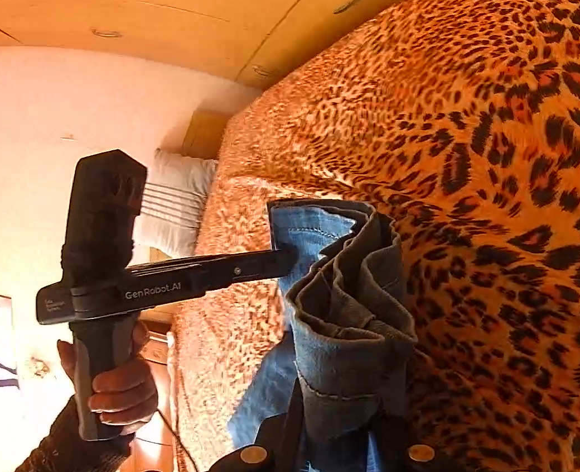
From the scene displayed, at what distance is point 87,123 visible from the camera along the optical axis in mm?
1673

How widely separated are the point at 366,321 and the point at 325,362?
0.019 meters

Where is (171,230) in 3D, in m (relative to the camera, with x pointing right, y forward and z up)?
(-0.553, 1.542, 0.038)

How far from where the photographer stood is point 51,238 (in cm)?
167.4

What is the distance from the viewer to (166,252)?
1.572 meters

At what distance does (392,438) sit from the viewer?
7.3 centimetres

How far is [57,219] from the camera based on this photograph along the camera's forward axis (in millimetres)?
1678

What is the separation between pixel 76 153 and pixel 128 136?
0.339m

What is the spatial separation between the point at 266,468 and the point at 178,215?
1569 millimetres

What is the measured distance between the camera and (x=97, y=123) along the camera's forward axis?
1687 millimetres

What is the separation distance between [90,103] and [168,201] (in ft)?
2.902

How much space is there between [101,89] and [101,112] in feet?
0.490

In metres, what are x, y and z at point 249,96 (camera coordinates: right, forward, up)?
(-0.251, 1.882, 0.818)

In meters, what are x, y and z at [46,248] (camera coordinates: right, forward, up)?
(-1.451, 1.670, 0.002)

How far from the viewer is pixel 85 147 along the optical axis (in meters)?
1.685

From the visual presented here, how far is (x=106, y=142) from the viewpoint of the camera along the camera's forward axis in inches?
67.36

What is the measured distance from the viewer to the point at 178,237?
1.543 metres

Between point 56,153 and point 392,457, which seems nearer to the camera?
point 392,457

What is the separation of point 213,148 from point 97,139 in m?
0.691
